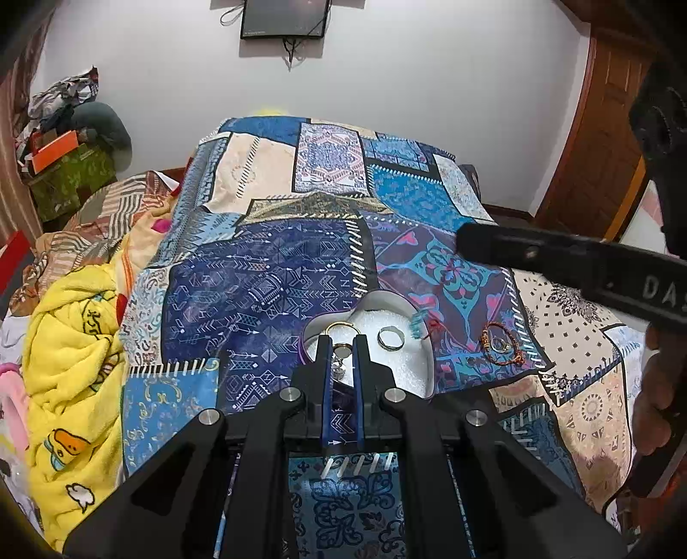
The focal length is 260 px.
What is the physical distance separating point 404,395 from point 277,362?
0.438 feet

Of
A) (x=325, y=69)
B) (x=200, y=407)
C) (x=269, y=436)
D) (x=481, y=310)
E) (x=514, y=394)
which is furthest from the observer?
(x=325, y=69)

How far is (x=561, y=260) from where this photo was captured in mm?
59

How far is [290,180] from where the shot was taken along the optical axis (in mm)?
529

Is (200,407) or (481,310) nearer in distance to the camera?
(200,407)

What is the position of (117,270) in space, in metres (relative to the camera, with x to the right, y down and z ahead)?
(-0.345, -0.011, 0.291)

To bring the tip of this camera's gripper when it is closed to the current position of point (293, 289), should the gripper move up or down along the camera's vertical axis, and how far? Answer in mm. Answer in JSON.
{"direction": "up", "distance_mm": 23}

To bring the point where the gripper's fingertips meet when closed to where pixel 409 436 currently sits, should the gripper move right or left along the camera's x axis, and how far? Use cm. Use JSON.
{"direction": "right", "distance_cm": 1.8}

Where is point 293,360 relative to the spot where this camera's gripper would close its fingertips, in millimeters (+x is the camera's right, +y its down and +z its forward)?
(-39, 29, 62)

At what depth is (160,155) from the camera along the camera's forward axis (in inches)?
44.22

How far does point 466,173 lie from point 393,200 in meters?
1.17

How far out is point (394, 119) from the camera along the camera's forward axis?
126.6 centimetres

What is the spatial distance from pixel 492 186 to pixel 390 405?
2.06m

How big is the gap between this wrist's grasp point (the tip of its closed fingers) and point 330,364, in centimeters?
3.2

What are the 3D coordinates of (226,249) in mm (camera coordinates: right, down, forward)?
(-122, -29, 254)

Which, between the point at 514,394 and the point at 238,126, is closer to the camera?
the point at 514,394

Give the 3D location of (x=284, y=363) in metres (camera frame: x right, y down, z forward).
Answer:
(-0.045, 0.065, 0.189)

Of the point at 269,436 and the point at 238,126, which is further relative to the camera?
the point at 238,126

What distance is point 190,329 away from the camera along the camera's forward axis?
20.0cm

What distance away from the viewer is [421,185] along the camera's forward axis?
0.63 m

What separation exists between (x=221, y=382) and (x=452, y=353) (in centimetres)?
20.2

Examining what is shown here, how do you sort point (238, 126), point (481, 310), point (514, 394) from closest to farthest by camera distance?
point (514, 394), point (481, 310), point (238, 126)

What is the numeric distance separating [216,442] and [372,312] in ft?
0.56

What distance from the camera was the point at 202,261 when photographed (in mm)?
241

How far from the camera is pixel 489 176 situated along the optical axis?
5.256ft

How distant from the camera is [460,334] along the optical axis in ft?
0.80

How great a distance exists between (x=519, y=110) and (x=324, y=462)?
202.9 centimetres
